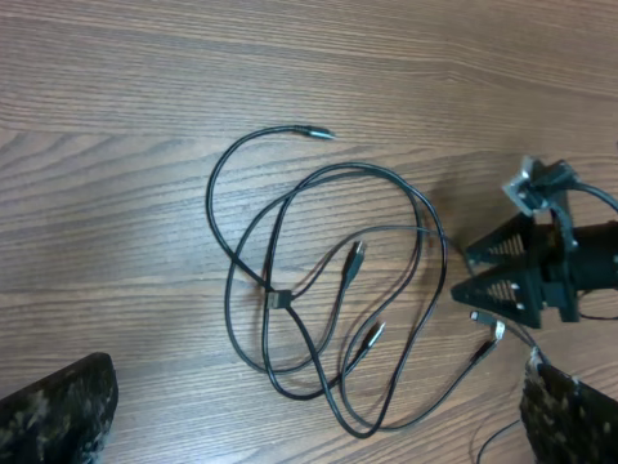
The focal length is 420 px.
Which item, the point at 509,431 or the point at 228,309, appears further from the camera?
the point at 509,431

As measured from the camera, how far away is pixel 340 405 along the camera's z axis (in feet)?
1.362

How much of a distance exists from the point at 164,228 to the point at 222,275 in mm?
64

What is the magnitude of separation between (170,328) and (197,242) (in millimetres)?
76

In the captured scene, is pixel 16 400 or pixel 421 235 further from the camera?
pixel 421 235

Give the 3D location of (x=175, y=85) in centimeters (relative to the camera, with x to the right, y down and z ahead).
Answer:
(-11.7, -12.8, 37.2)

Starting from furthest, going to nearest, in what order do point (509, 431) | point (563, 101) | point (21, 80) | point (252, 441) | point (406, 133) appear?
point (563, 101), point (509, 431), point (406, 133), point (252, 441), point (21, 80)

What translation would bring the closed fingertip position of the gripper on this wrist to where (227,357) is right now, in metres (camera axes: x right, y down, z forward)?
(-0.076, 0.079, 0.284)

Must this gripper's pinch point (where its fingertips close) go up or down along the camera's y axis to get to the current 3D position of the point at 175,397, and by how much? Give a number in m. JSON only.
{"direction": "down", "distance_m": 0.108}

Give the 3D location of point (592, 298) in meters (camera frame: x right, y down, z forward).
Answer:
(0.384, 0.090, 0.546)

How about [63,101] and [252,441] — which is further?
[252,441]

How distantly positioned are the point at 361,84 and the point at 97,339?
0.343 m

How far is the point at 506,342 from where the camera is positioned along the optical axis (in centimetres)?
49.1

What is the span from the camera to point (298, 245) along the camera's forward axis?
0.405m

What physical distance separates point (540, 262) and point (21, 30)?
17.82 inches

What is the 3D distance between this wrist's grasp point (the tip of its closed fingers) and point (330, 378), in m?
0.336

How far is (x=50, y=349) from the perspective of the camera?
33.3cm

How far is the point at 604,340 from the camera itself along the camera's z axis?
0.551 metres

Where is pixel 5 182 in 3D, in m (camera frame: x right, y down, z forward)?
(-0.232, -0.038, 0.327)

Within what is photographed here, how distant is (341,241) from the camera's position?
42.1 centimetres

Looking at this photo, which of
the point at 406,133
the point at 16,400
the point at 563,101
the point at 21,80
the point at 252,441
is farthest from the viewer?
the point at 563,101

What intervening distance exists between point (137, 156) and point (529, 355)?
1.615ft

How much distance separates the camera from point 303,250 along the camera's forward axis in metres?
0.407

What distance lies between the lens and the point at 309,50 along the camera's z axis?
41.7cm

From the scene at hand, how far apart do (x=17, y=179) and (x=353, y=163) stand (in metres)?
0.289

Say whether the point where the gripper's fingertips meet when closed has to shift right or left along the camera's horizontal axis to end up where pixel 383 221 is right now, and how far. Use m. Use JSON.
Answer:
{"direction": "right", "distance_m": 0.075}

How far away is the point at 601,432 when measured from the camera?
6.8 cm
